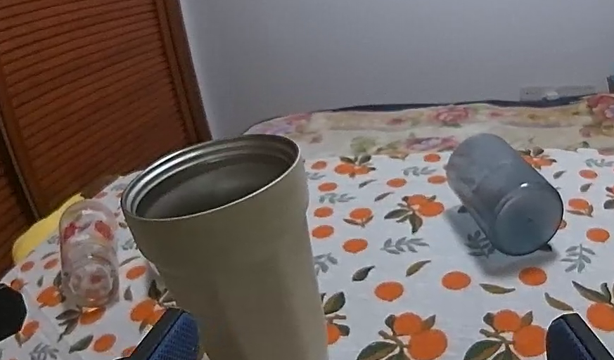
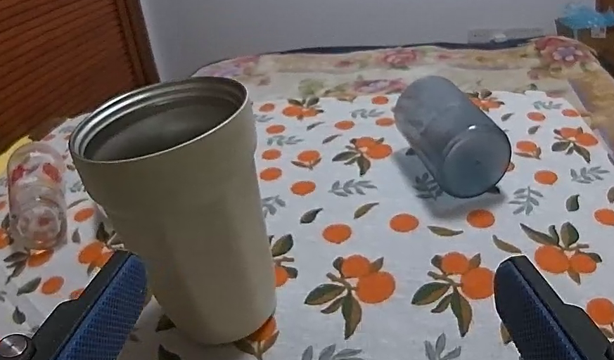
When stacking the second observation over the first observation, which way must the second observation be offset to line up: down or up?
down
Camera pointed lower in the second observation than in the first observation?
yes
